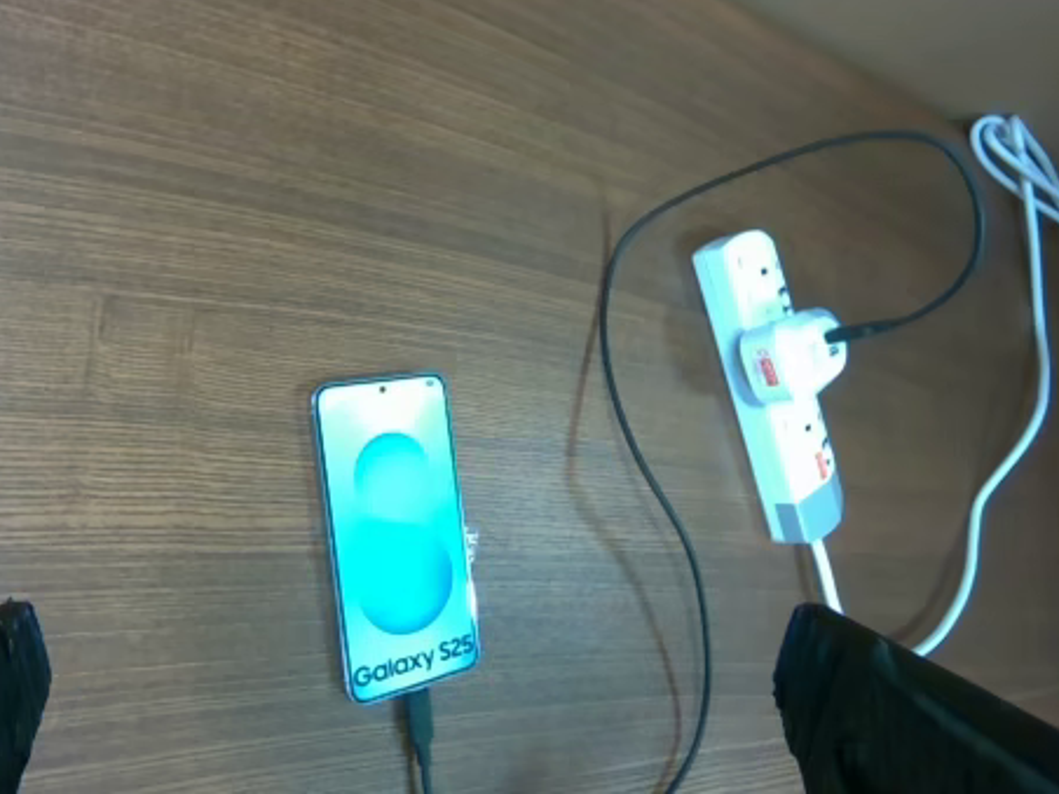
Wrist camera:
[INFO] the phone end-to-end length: 14.7 centimeters
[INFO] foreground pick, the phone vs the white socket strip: the phone
